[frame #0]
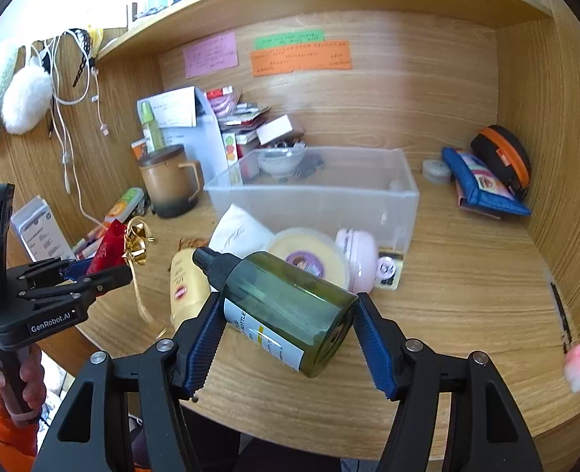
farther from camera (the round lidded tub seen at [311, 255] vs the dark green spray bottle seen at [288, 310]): round lidded tub
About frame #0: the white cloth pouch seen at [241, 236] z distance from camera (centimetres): 24.6
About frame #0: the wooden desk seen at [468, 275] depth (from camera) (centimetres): 21.9
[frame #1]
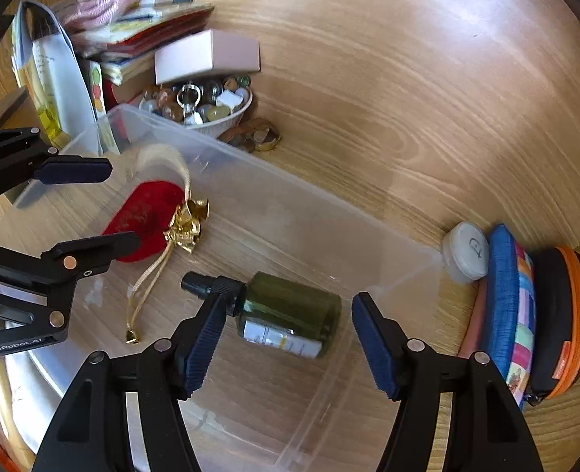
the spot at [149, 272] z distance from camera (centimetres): 15.5
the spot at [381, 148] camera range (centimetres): 21.8
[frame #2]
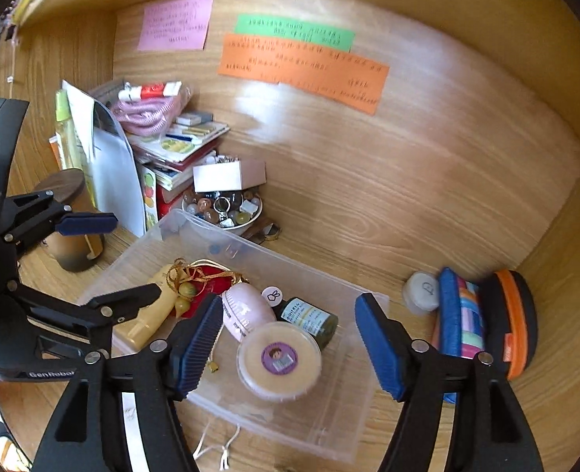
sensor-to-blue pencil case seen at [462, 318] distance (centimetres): 23.7
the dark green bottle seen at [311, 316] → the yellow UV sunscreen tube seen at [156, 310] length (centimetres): 16.0
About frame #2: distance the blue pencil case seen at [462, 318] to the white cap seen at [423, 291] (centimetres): 8.3
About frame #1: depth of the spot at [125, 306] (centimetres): 14.2
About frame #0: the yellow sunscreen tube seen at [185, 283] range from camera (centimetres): 21.4
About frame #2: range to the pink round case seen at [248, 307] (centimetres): 20.5
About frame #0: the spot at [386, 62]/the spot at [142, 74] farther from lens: spot at [142, 74]
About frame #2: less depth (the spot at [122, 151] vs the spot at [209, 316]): spot at [209, 316]
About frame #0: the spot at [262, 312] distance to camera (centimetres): 9.5
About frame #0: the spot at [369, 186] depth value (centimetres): 38.9
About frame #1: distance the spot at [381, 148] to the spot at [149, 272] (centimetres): 23.4
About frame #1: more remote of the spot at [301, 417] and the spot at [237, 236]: spot at [237, 236]
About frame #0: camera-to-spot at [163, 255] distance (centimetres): 31.3
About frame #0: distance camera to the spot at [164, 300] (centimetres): 24.0
